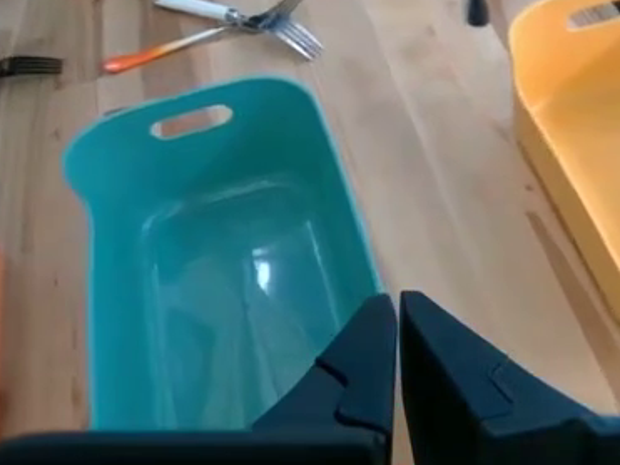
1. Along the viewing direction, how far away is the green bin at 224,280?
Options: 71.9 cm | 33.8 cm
33.8 cm
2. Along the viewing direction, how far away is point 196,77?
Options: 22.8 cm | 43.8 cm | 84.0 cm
43.8 cm
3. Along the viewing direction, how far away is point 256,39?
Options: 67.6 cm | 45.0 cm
45.0 cm
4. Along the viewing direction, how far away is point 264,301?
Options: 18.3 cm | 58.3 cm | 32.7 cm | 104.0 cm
32.7 cm
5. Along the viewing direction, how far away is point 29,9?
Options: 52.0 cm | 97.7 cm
52.0 cm
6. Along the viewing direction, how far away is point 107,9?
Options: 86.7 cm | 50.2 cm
50.2 cm
